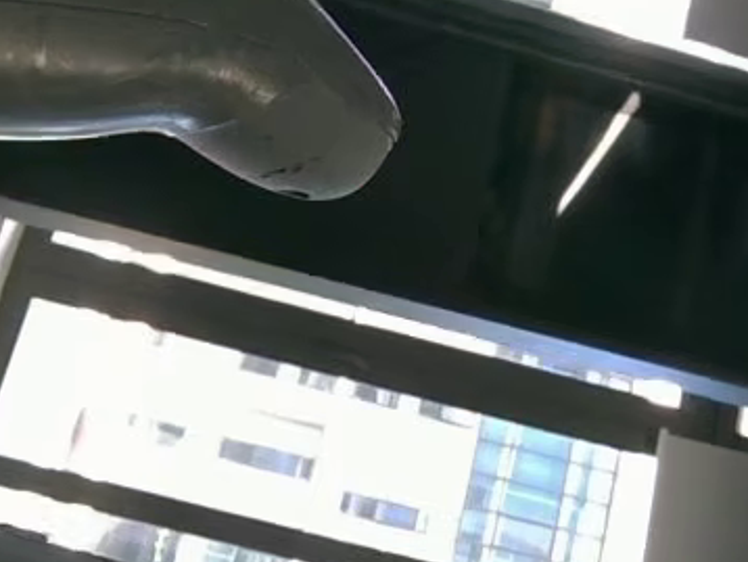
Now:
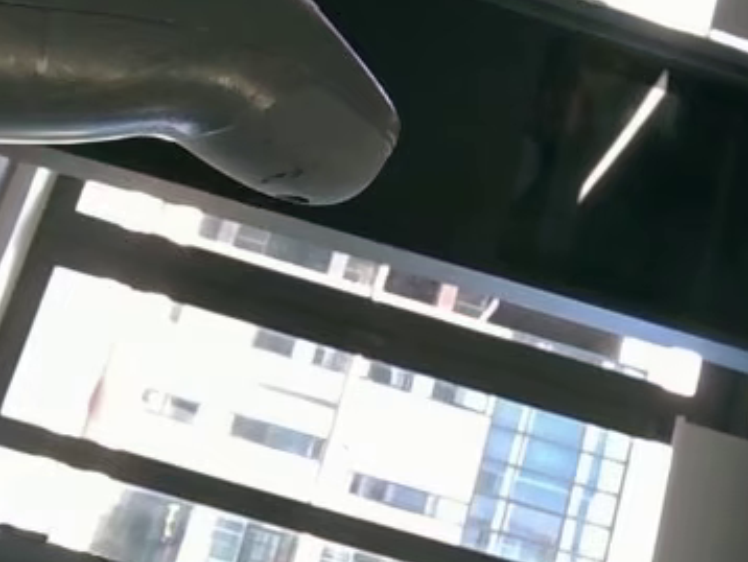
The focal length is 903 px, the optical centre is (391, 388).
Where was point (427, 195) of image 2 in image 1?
[400, 230]
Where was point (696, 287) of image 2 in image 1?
[672, 316]
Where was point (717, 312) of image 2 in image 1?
[696, 336]
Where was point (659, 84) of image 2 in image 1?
[625, 109]
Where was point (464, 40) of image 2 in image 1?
[426, 71]
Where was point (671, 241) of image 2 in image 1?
[645, 270]
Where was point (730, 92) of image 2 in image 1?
[697, 117]
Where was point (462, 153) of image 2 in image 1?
[428, 187]
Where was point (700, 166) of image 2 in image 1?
[672, 192]
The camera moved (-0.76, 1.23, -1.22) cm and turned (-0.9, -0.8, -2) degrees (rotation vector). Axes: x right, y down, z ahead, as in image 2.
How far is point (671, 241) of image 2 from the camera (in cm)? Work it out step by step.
Same point in image 1: (645, 270)
Lens distortion: small
Without the rotation = (645, 270) rotated by (0.9, 0.8, 2) degrees = (663, 264)
Shift in y = 264 - 241 = 23 px
Pixels from centre = 264 - 388 = -124 px
Depth = (focal length * move down - pixels from centre * move ahead) / shift = (903 * 1.23 - (-124) * (-1.22)) / 23 = (1110.69 - 151.28) / 23 = 959.41 / 23 = 41.7 cm
